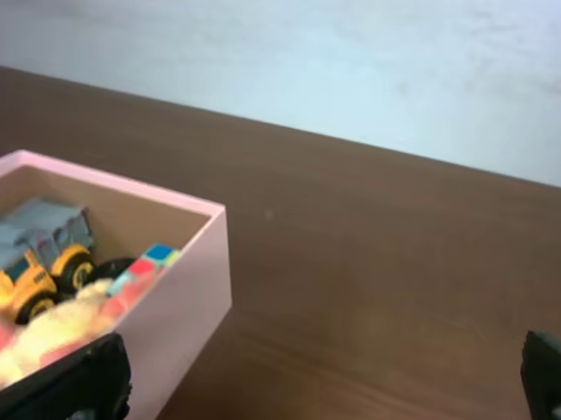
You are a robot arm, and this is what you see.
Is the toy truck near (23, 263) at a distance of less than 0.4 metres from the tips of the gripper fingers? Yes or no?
yes
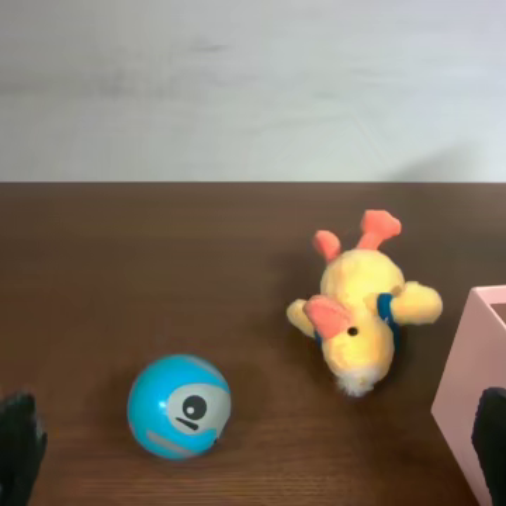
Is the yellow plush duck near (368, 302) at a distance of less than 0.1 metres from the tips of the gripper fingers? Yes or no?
no
